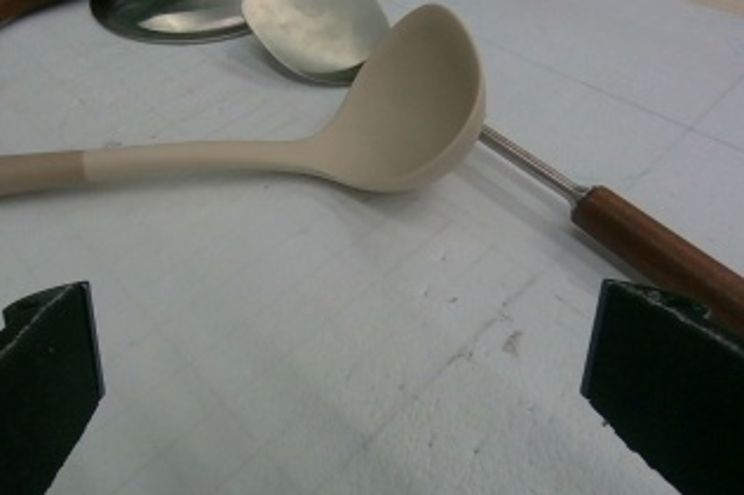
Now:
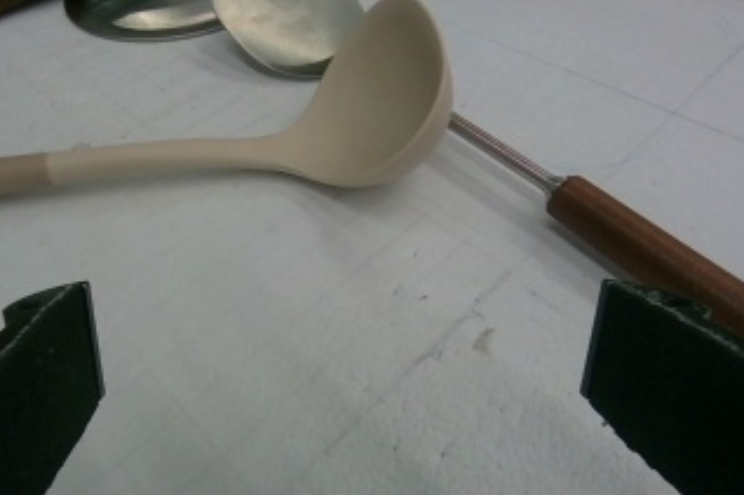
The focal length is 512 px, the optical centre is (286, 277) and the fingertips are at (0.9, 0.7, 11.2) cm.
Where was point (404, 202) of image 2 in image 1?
[433, 208]
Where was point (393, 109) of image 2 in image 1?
[425, 116]
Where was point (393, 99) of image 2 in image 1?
[426, 107]
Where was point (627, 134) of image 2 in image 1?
[646, 147]
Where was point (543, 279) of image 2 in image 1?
[568, 285]
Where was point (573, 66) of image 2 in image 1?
[593, 80]
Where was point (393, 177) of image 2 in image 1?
[424, 182]
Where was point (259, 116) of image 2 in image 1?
[288, 120]
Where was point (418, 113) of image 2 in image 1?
[454, 121]
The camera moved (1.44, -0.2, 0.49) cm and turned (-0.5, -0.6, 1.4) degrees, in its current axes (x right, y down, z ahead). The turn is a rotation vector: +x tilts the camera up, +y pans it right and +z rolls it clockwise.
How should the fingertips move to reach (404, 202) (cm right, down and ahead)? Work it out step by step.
Same point in image 1: (433, 208)
Lens distortion: small
With the camera's turn undone = (433, 208) rotated by (0.5, 0.6, -1.4) degrees = (437, 200)
Parallax in x = 437 - 404 = 33 px
Pixels from centre = 437 - 286 = 151 px
Depth = (focal length * move right - pixels from centre * move ahead) / parallax = (512 * 1.44 - 151 * 0.49) / 33 = (737.28 - 73.99) / 33 = 663.29 / 33 = 20.1 cm
Right of the camera = (x - centre x) * depth / focal length = (404 - 286) * 20.1 / 512 = 4.6 cm
Down from the camera = (y - centre y) * depth / focal length = (202 - 277) * 20.1 / 512 = -2.9 cm
From the fingertips = (right, down, depth) - fingertips = (4.6, -2.9, 20.1) - (0.9, 0.7, 11.2) = (3.7, -3.6, 8.9) cm
If I closed now, would that point be between the fingertips? no
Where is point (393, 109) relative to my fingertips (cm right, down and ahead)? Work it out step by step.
Same point in image 1: (425, 116)
Lens distortion: small
With the camera's turn undone = (425, 116) rotated by (0.5, 0.6, -1.4) degrees = (427, 107)
Parallax in x = 427 - 393 = 34 px
Pixels from centre = 427 - 286 = 141 px
Depth = (focal length * move right - pixels from centre * move ahead) / parallax = (512 * 1.44 - 141 * 0.49) / 34 = (737.28 - 69.09) / 34 = 668.19 / 34 = 19.7 cm
Right of the camera = (x - centre x) * depth / focal length = (393 - 286) * 19.7 / 512 = 4.1 cm
Down from the camera = (y - centre y) * depth / focal length = (109 - 277) * 19.7 / 512 = -6.5 cm
From the fingertips = (right, down, depth) - fingertips = (4.1, -6.5, 19.7) - (0.9, 0.7, 11.2) = (3.2, -7.2, 8.5) cm
If I closed now, would that point be between the fingertips? no
